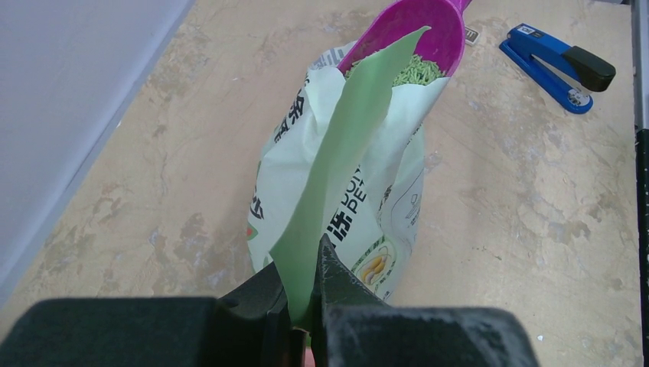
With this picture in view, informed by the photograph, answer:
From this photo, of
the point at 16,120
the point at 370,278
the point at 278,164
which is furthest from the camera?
the point at 16,120

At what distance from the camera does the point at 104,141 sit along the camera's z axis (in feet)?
1.57

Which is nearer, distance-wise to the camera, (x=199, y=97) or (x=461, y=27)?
(x=461, y=27)

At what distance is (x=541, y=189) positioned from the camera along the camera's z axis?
1.331ft

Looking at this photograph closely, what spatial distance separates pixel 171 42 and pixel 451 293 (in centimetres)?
57.0

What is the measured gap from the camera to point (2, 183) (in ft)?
1.30

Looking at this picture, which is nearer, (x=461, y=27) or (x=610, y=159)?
(x=461, y=27)

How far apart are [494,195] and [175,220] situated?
405 millimetres

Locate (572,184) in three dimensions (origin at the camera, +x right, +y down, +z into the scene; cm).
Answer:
(30.3, -0.3, 40.5)

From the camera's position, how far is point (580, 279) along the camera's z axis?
1.190 ft

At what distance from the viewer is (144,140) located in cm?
47.3

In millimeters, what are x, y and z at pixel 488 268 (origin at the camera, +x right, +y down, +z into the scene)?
(182, 94, 374)

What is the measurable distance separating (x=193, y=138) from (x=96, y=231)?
174 mm

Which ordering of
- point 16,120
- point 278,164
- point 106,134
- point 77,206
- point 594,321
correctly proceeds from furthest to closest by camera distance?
point 106,134, point 77,206, point 16,120, point 594,321, point 278,164

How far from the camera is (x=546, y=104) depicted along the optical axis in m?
0.45

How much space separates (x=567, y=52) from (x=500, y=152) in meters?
0.15

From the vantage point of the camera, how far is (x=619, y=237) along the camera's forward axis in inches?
14.86

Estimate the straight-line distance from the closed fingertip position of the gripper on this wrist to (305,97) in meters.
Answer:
0.08

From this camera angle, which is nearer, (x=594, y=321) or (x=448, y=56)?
(x=448, y=56)

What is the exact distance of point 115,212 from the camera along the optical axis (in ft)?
1.42

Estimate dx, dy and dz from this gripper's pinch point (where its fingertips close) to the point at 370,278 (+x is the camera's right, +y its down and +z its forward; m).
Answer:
(0.033, 0.031, 0.052)

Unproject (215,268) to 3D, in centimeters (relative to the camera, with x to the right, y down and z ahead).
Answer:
(-13.7, 9.9, 39.4)

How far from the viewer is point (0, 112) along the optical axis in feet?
1.24

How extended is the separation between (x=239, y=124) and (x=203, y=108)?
67 mm

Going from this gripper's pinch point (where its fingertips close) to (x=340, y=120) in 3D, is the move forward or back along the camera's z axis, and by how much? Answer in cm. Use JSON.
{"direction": "back", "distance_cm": 3.9}

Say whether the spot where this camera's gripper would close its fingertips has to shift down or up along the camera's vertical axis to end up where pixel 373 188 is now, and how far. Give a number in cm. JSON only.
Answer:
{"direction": "up", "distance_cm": 2.4}

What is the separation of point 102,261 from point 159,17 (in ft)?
1.32
